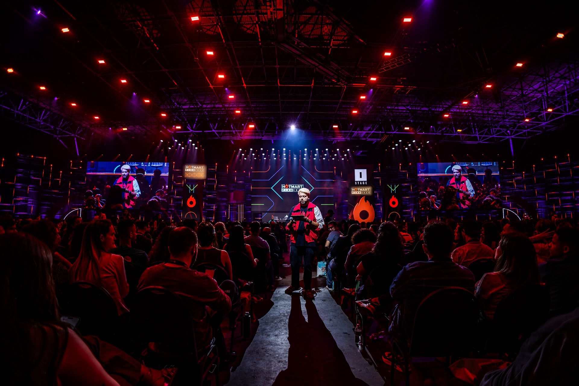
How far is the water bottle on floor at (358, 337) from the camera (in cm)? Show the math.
Endpoints: (358, 322), (360, 349)
True span ≈ 34.8 cm
Span in the image = sqrt((360 - 358)^2 + (349 - 322)^2) = 27 px
Focal length ≈ 280 px
Depth = focal length * true span / span in the image = 280 * 34.8 / 27 = 360.9 cm
